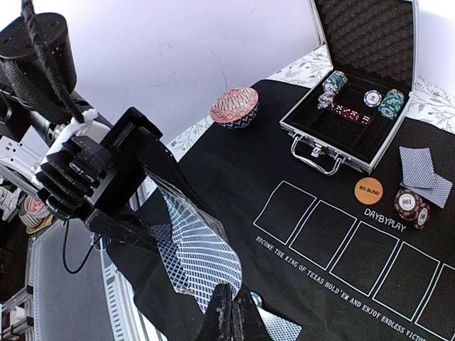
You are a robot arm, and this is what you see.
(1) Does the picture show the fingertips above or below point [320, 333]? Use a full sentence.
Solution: The fingertips appear above point [320, 333] in the picture.
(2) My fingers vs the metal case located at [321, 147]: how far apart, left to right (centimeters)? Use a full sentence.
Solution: For the fingers to line up with the metal case located at [321, 147], the hand should shift 16.1 cm to the right.
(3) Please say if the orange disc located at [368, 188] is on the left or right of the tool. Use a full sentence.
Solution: Compared with the jaws, the orange disc located at [368, 188] is off to the right.
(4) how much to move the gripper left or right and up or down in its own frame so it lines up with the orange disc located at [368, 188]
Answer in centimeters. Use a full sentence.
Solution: To center the orange disc located at [368, 188] on the tool axis, the gripper moves 22.7 cm to the right and 8.9 cm down.
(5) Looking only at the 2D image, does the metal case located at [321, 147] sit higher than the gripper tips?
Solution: Yes.
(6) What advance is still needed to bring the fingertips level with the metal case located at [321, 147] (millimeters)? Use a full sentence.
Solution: Only counting the approach direction, the metal case located at [321, 147] is forward of the fingertip plane by 314 mm.
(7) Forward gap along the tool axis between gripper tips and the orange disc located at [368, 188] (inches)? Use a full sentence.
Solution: The fingertips would draw level with the orange disc located at [368, 188] after a forward move of 9.4 in.
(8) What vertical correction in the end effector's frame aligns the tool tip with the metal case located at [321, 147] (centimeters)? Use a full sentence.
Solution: The gripper's vertical error to the metal case located at [321, 147], expressed in its own frame, is 4.8 cm down.
